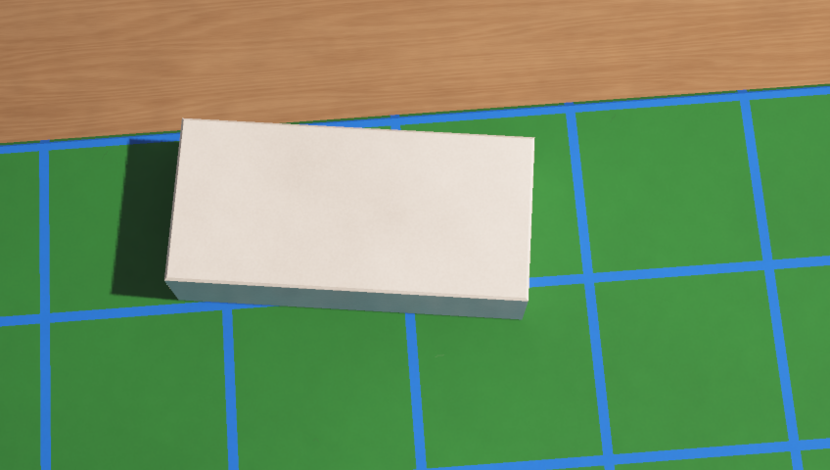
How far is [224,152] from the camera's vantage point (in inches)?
16.90

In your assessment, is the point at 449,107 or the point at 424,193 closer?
the point at 424,193

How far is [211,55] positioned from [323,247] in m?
0.981

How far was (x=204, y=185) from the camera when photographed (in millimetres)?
427

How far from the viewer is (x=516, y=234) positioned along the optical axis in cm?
42.2

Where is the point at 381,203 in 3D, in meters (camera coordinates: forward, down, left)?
(0.425, -0.010, 0.010)

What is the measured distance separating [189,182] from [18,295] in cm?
7.0

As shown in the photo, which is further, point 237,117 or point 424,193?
point 237,117

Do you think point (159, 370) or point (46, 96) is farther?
point (46, 96)

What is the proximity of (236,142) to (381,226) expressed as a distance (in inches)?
2.03

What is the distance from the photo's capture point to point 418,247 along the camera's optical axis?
1.382 ft

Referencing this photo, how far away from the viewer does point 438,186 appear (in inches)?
16.78

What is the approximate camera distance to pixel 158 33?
54.24 inches

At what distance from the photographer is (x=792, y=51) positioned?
1370 mm

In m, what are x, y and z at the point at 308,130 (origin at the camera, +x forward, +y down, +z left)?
(0.431, -0.032, 0.032)

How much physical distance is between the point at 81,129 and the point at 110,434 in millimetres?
958

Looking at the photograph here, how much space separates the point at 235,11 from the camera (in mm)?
1384
